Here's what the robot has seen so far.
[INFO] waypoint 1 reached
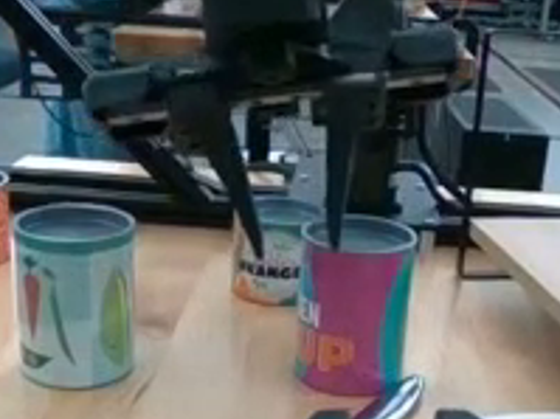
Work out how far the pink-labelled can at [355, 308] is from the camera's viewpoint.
Estimated at 47.8 cm.
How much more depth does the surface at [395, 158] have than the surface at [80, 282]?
27.0 cm farther.
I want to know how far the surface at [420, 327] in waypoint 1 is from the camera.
It's 59.0 cm away.
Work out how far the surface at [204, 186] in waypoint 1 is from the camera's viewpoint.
Around 78.7 cm.
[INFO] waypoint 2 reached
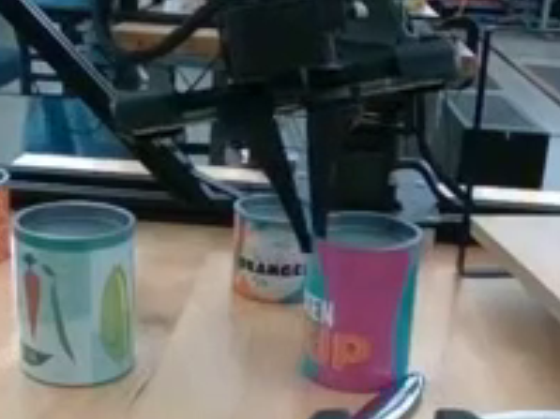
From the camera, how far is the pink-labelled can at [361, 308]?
The pink-labelled can at [361, 308] sits about 48.0 cm away.
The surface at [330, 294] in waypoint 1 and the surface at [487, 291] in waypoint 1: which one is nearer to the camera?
the surface at [330, 294] in waypoint 1
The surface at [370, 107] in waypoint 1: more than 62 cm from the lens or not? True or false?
false
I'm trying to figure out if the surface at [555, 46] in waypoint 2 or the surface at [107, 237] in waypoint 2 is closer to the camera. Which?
Pretty sure it's the surface at [107, 237] in waypoint 2.
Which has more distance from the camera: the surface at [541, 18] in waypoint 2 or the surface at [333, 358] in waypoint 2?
Looks like the surface at [541, 18] in waypoint 2.
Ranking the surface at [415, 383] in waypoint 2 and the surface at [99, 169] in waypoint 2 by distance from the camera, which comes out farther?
Probably the surface at [99, 169] in waypoint 2.
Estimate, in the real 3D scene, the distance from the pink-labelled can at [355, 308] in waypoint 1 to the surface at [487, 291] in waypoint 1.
They're about 21.6 cm apart.
